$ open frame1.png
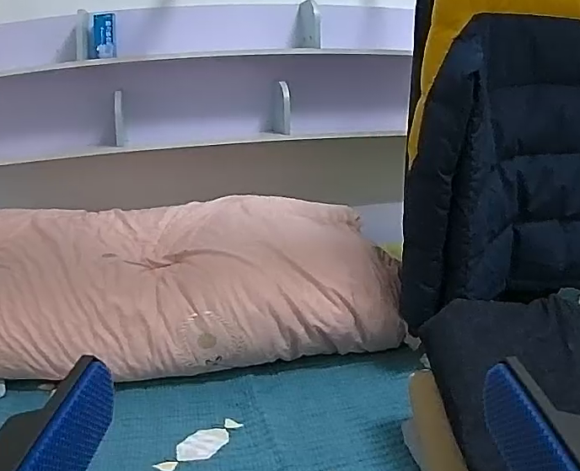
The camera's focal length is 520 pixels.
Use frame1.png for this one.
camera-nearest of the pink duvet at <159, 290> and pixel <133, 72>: pink duvet at <159, 290>
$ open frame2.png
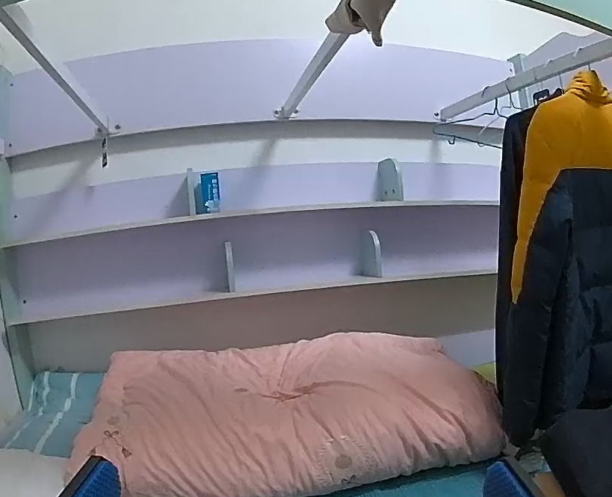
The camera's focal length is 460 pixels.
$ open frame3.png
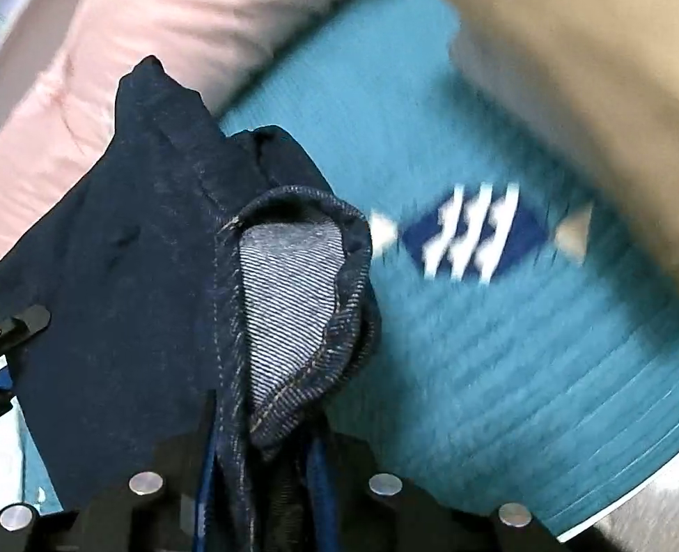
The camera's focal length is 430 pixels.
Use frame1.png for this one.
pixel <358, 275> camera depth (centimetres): 102.9
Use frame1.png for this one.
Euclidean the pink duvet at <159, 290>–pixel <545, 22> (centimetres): 88.8
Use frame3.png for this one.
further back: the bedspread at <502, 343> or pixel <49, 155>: pixel <49, 155>
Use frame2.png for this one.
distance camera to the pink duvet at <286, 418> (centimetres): 91.4
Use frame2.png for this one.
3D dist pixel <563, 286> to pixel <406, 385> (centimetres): 41.0
